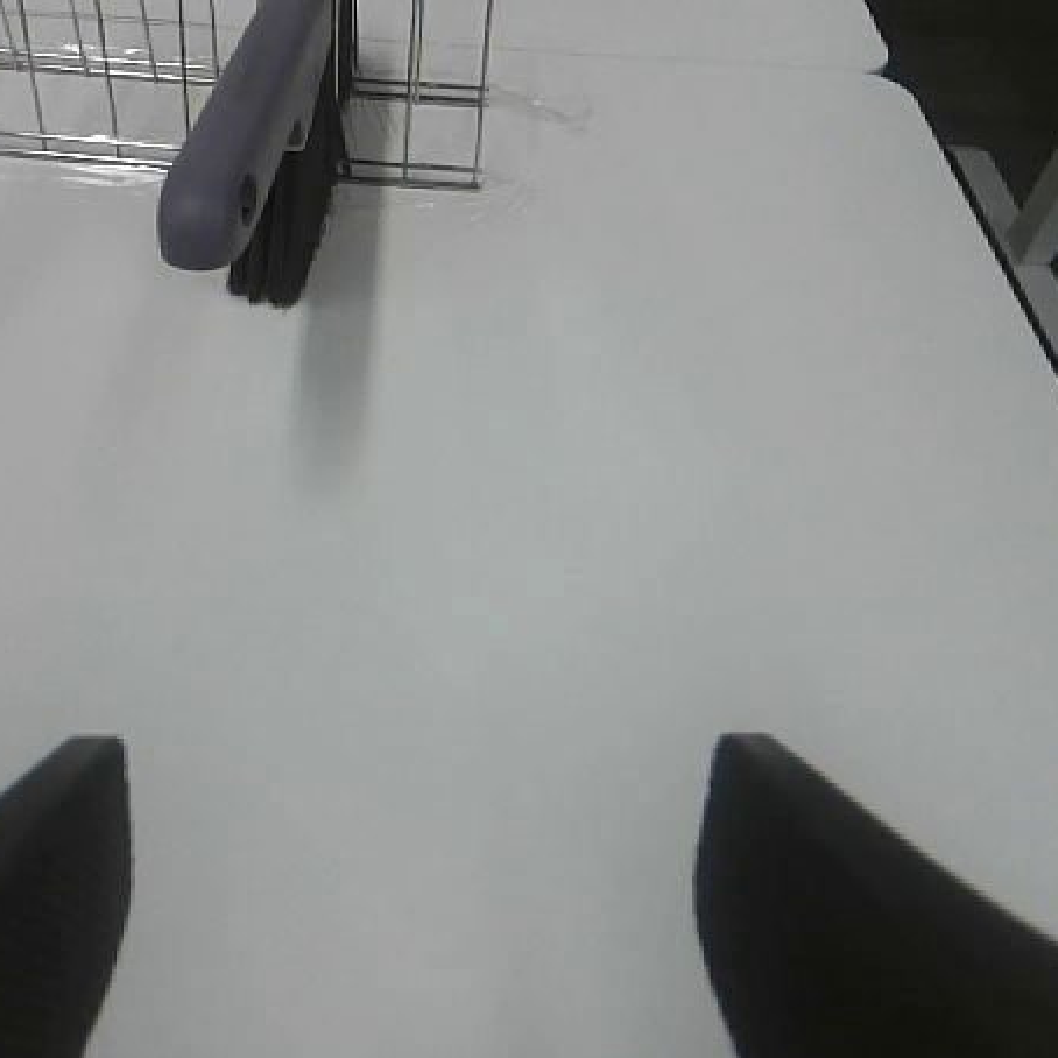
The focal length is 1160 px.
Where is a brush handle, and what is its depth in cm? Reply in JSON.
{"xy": [257, 115], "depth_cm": 39.2}
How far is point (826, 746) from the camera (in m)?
0.395
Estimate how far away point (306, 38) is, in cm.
46.6
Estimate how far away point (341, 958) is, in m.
0.341
